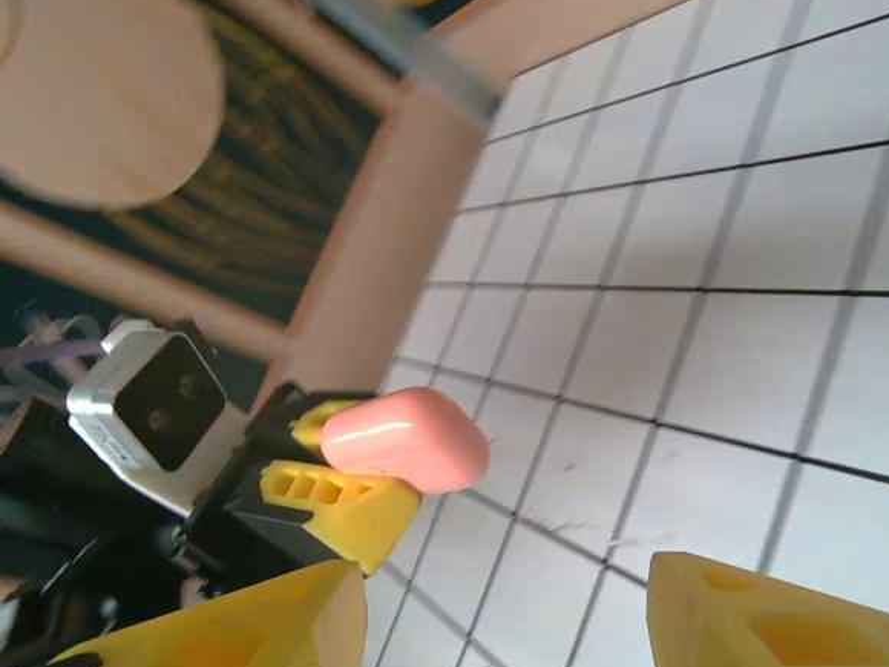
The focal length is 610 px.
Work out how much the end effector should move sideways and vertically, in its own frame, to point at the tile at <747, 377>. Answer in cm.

It's 15.7 cm right and 10.2 cm down.

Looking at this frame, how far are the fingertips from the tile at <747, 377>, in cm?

approx 32.4 cm

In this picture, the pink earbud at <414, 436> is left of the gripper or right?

My answer: left.

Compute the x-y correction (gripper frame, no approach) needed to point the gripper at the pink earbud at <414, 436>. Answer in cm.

Move 2.7 cm left and 3.4 cm down.

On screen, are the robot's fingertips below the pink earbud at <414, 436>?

Yes.

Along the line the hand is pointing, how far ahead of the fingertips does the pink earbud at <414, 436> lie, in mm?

Estimated 95 mm.

